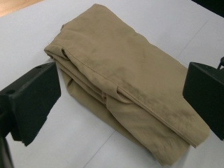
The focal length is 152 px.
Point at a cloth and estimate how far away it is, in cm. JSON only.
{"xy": [127, 80], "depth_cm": 18.3}
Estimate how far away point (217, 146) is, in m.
0.219
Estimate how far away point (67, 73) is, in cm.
22.0
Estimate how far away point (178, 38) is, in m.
0.339
